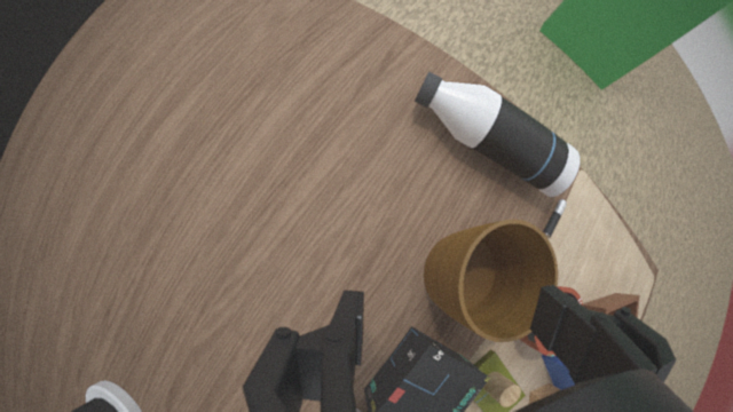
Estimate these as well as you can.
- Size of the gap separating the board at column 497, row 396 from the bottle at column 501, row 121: 6 inches
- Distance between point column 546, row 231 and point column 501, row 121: 5 inches
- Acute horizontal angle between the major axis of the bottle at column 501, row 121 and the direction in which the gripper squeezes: 24 degrees
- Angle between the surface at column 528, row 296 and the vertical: 1 degree
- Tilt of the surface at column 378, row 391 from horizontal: 90 degrees
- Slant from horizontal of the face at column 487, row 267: 0 degrees
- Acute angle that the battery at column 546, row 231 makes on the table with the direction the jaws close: 52 degrees
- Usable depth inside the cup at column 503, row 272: 3 inches
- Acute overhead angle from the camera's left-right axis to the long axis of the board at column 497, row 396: 53 degrees
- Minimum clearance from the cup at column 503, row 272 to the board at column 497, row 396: 2 inches
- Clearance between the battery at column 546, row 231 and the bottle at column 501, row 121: 1 inch
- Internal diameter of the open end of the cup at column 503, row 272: 3 inches
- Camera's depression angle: 80 degrees
